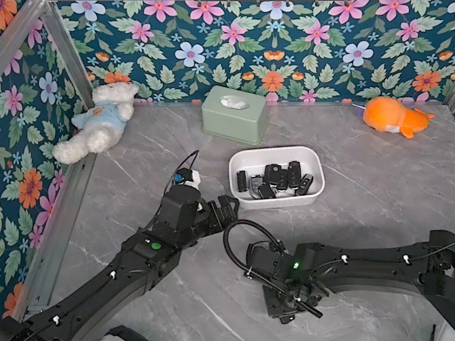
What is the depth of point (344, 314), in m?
0.827
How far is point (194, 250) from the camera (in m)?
0.921
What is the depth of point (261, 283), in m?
0.675
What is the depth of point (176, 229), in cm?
64.3
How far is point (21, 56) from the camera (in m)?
0.914
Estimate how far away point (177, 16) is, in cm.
102.1
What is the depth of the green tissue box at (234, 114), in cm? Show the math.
True size ≈ 19.4 cm
Edge pixels: (201, 111), (267, 117)
Size in the image = sqrt((267 - 201)^2 + (117 - 111)^2) = 66 px
Focal length ≈ 370 px
Distance from the camera = focal length * true size / size in the image = 370 * 19.4 / 66 = 108.8 cm
